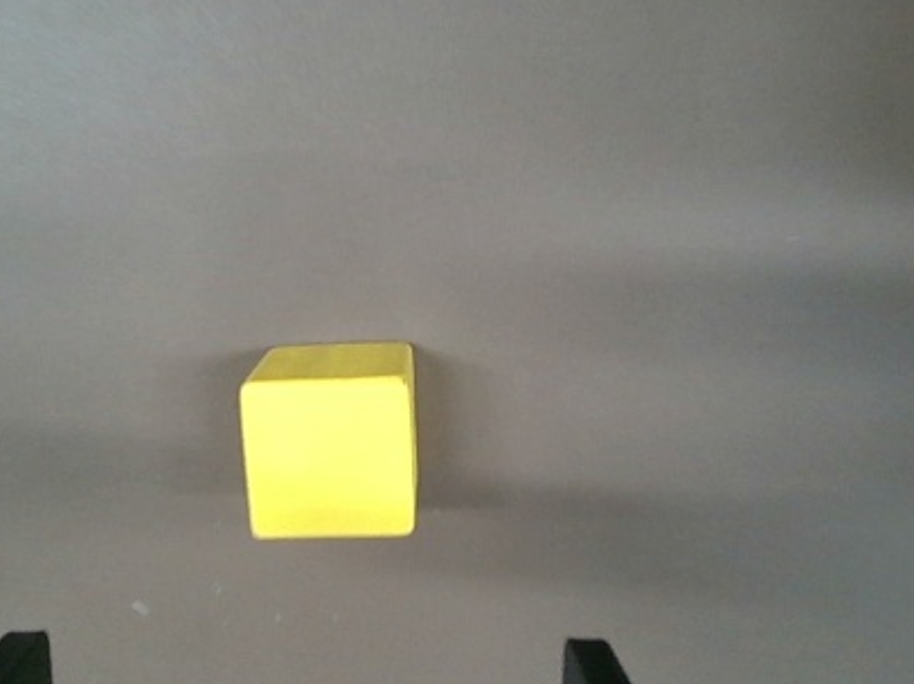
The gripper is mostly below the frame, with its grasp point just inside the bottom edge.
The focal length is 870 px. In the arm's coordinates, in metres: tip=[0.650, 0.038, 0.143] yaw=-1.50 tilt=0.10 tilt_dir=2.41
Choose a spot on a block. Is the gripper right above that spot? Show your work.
Block: pixel (329, 439)
Going straight down, the gripper lands at: (355, 485)
Error right in the picture: about -0.007 m
Error up in the picture: about 0.015 m
Picture right, in the arm's axes = (cos(yaw), sin(yaw)) = (cos(-1.50), sin(-1.50)) = (0.071, -0.997)
Picture up, in the arm's axes = (-sin(yaw), cos(yaw)) = (0.997, 0.071)
Move = error right * picture right + error up * picture up = -0.007 * (0.071, -0.997) + 0.015 * (0.997, 0.071) = (0.014, 0.008) m
Goal = tip + move = (0.650, 0.038) + (0.014, 0.008) = (0.664, 0.046) m
Distance to move = sqrt(0.014^2 + 0.008^2) = 0.016 m
Lined up (within 0.02 m)? 0.016 < 0.02, so yes
